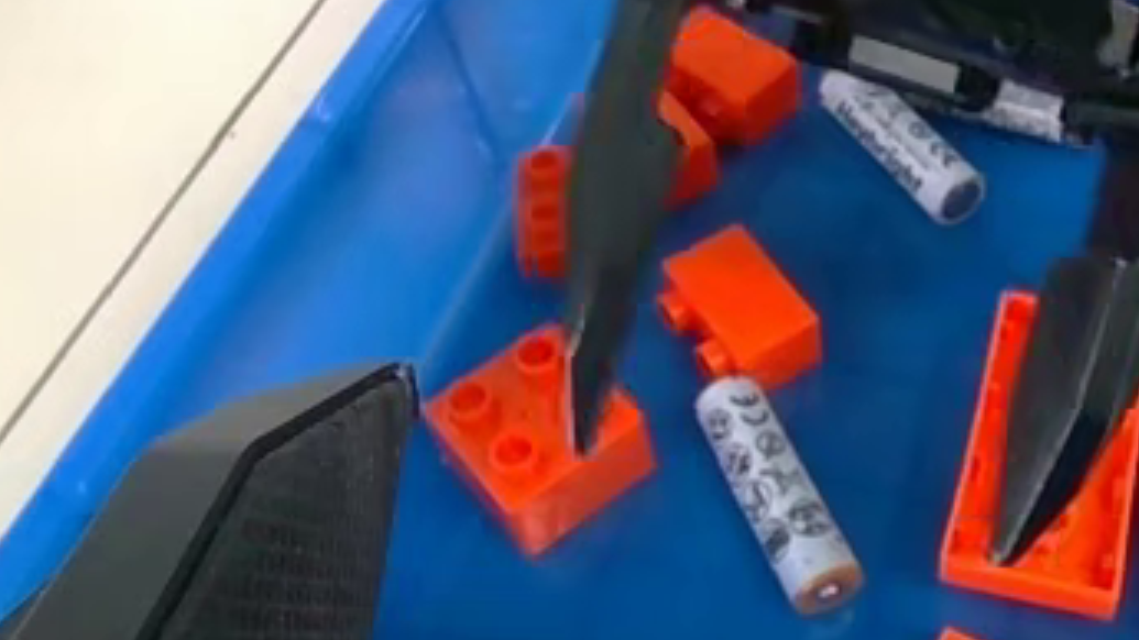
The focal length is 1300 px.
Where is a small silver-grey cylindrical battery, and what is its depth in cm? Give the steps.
Location: (777, 493)
Opposite edges: (714, 382), (837, 604)
Apparent size = sqrt((837 - 714)^2 + (604 - 382)^2) = 254 px
Actual size ≈ 4.6 cm
Distance = focal length * actual size / apparent size = 1300 * 4.6 / 254 = 23.5 cm
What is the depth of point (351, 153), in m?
0.231
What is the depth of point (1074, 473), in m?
0.191
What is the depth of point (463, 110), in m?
0.264
